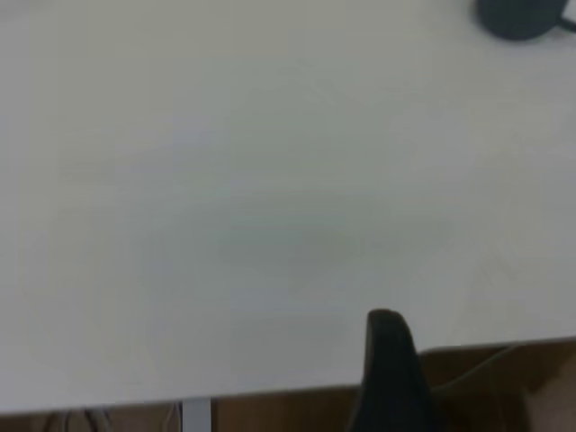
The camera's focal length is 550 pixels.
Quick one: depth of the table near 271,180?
55 cm.
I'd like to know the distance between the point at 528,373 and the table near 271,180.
114 cm.
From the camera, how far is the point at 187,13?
64 cm.
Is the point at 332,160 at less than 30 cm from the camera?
No.
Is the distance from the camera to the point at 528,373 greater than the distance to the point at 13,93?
Yes.
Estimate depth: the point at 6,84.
60 cm.
